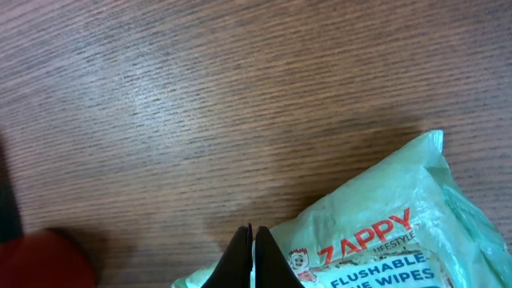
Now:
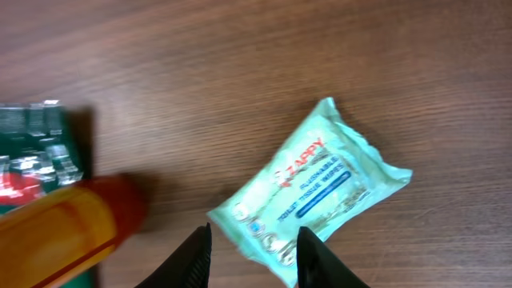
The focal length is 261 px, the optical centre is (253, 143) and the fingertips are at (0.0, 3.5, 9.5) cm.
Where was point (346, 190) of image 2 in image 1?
out of view
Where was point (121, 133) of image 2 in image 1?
[46, 170]
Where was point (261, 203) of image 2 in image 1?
out of view
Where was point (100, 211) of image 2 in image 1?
out of view
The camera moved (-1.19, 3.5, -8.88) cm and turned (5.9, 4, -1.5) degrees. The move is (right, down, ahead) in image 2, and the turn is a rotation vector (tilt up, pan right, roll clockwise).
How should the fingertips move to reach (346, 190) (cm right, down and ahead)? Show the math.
Same point in image 1: out of view, so can't triangulate
Depth by eye: about 17.2 cm
Right of the camera = (x - centre x) * depth / focal length = (346 - 253) * 17.2 / 261 = 6.1 cm
Down from the camera = (y - centre y) * depth / focal length = (190 - 143) * 17.2 / 261 = 3.1 cm
Offset = (right, down, depth) - fingertips = (6.1, 3.1, 17.2) - (0.0, 3.5, 9.5) = (6.1, -0.4, 7.7) cm
Would the fingertips close on that exact spot? no
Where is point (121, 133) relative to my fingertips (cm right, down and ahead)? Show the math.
Same point in image 1: (46, 170)
Lens distortion: small
Corrected for the turn = (46, 170) rotated by (-5.9, -4, 1.5) degrees = (10, 194)
Parallax in x = 10 - 121 = -111 px
Pixels from centre = 10 - 253 = -243 px
Depth = (focal length * move right - pixels from centre * move ahead) / parallax = (261 * (-1.19) - (-243) * (-8.88)) / (-111) = (-310.59 - 2157.84) / (-111) = -2468.43 / (-111) = 22.2 cm
Right of the camera = (x - centre x) * depth / focal length = (121 - 253) * 22.2 / 261 = -11.2 cm
Down from the camera = (y - centre y) * depth / focal length = (133 - 143) * 22.2 / 261 = -0.9 cm
Offset = (right, down, depth) - fingertips = (-11.2, -0.9, 22.2) - (0.0, 3.5, 9.5) = (-11.2, -4.4, 12.7) cm
Would the fingertips close on that exact spot? no
